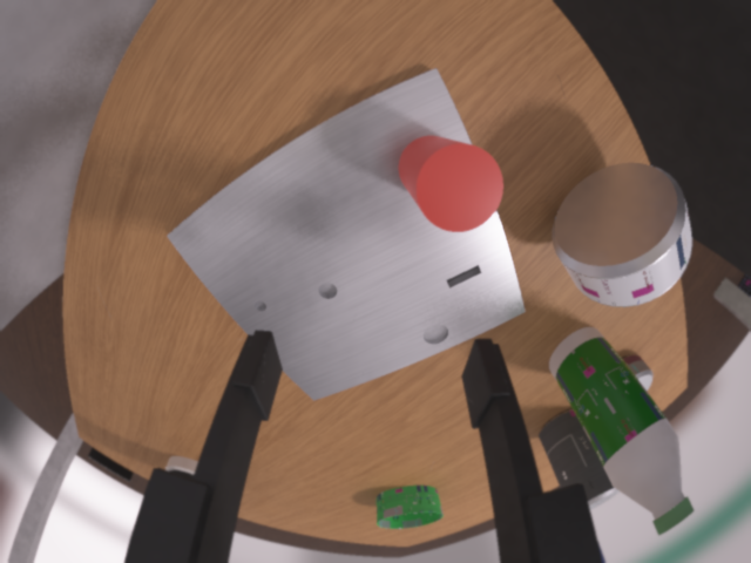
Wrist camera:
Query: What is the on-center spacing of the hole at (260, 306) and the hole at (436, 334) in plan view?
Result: 11.7 cm
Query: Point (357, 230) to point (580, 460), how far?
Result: 32.4 cm
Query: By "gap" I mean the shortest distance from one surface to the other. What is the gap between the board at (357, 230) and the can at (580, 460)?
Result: 19.6 cm
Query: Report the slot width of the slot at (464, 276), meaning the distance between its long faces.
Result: 0.7 cm
